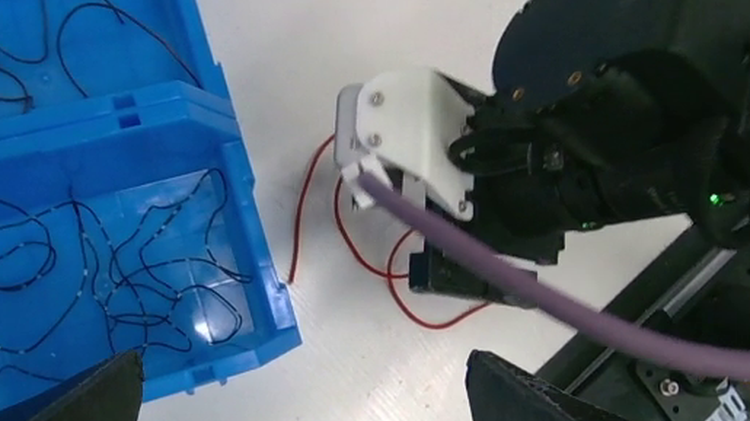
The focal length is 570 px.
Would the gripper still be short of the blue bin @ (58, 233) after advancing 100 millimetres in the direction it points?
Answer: yes
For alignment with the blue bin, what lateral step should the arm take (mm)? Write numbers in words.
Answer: left: one hundred seventy millimetres
